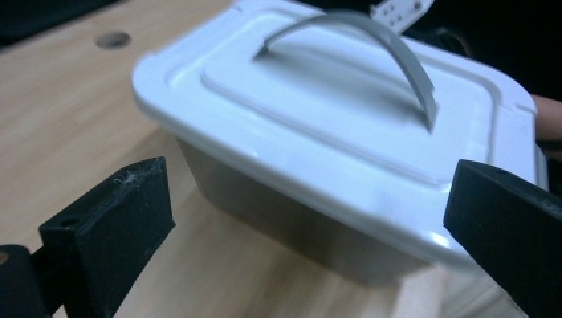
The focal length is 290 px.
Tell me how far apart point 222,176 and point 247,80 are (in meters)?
0.080

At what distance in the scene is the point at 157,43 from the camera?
43.9cm

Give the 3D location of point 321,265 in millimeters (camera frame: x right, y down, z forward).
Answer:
(35, 92, 247)

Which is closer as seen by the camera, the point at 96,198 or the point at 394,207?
the point at 96,198

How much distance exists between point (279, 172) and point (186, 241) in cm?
14.5

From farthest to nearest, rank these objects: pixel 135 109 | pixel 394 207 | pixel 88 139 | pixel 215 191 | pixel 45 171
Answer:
pixel 135 109 > pixel 88 139 > pixel 45 171 > pixel 215 191 > pixel 394 207

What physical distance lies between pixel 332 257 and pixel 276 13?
0.213m

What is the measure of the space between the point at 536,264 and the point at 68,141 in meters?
0.383

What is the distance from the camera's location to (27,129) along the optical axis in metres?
0.318

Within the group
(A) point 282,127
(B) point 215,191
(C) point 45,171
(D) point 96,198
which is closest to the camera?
(D) point 96,198

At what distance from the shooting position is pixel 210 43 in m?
0.213

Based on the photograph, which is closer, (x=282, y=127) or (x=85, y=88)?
(x=282, y=127)

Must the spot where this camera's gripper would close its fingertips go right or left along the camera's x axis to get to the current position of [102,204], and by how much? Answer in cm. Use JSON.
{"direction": "left", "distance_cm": 4.8}

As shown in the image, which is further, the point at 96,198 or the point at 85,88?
the point at 85,88

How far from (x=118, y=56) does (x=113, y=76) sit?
0.155ft

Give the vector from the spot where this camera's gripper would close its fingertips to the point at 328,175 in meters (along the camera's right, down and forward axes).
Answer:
(0.015, 0.001, 0.037)

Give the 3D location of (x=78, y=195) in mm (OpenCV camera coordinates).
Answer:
(-192, 34, 271)

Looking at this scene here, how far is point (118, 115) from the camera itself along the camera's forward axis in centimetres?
34.0

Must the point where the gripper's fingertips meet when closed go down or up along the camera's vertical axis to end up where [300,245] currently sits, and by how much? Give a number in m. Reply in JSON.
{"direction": "down", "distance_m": 0.067}

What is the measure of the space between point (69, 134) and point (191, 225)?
186 millimetres

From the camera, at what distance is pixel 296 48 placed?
0.721 feet

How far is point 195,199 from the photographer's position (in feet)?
0.914

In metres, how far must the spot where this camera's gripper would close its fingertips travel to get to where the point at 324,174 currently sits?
0.040

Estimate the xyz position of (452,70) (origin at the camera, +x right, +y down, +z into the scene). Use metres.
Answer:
(0.129, -0.067, 0.215)

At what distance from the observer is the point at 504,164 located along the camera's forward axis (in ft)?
0.532

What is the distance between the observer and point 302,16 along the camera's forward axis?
246 mm

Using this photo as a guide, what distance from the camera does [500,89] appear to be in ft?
0.662
